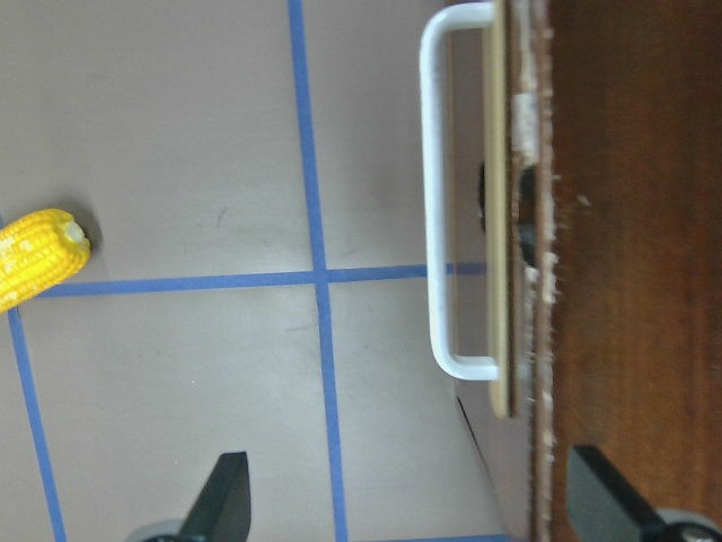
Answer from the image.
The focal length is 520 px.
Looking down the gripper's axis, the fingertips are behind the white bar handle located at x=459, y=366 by 0.091 m.
